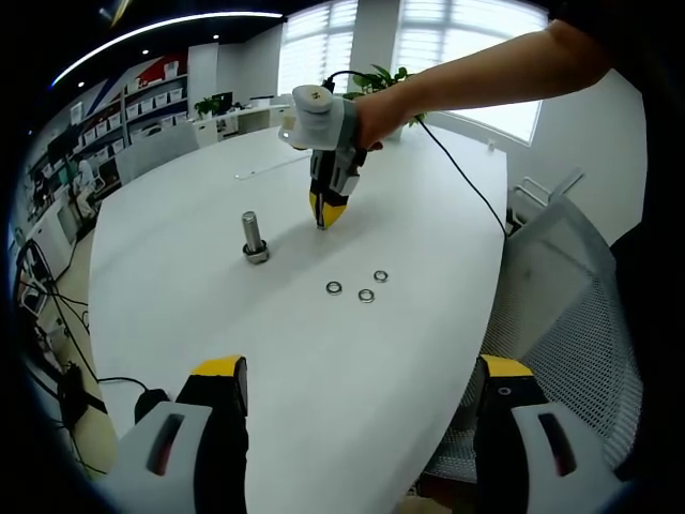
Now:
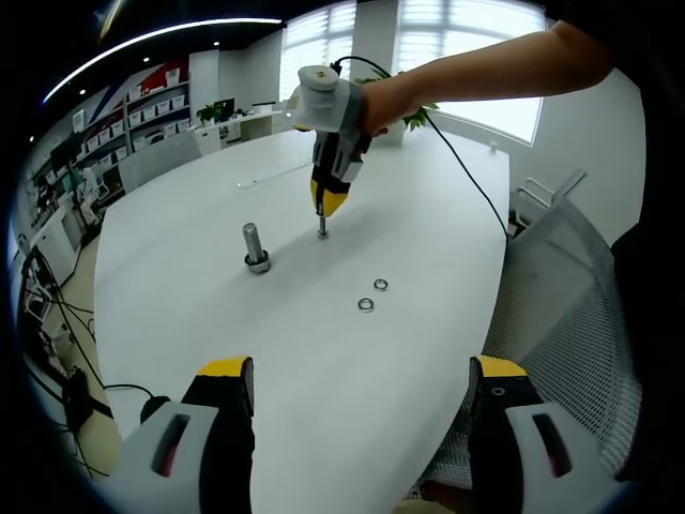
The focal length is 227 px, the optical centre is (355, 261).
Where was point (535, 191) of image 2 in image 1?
[532, 190]
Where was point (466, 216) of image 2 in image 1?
[464, 212]
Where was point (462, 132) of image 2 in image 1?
[461, 130]
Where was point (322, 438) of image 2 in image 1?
[322, 432]
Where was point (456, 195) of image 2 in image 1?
[454, 191]
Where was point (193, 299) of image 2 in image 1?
[188, 289]
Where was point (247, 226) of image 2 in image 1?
[247, 214]
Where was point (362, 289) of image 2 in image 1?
[361, 280]
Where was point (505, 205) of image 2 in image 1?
[503, 203]
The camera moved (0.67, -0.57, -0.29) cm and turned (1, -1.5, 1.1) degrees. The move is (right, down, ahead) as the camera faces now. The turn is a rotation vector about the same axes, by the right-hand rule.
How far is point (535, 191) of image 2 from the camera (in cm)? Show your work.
Match in image 1: (532, 190)
Lens distortion: too large to triangulate
Estimated depth ~ 161.1 cm
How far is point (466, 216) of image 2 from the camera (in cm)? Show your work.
Match in image 1: (464, 212)
Lens distortion: too large to triangulate
Estimated depth ~ 44.7 cm
